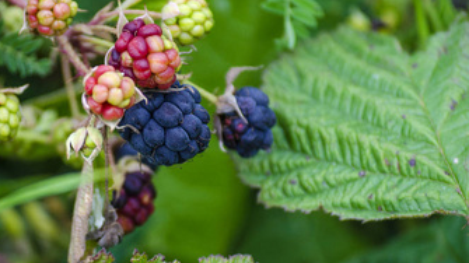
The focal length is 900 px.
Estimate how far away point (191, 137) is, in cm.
17.5
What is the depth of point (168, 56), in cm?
17.2
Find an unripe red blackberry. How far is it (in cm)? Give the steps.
Location: (146, 55)
Opposite edges: (122, 32), (174, 81)
Size in the image = sqrt((174 - 122)^2 + (81 - 32)^2) = 71 px
Real size: about 1.4 cm
Distance from the camera = focal length * real size / size in the image = 900 * 1.4 / 71 = 17.7 cm
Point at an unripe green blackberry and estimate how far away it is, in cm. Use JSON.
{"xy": [188, 17], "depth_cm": 18.7}
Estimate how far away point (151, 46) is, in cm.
17.1
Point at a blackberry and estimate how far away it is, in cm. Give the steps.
Location: (168, 126)
Opposite edges: (121, 134), (209, 116)
Size in the image = sqrt((209 - 121)^2 + (134 - 116)^2) = 90 px
Real size: about 1.7 cm
Distance from the camera = focal length * real size / size in the image = 900 * 1.7 / 90 = 17.0 cm
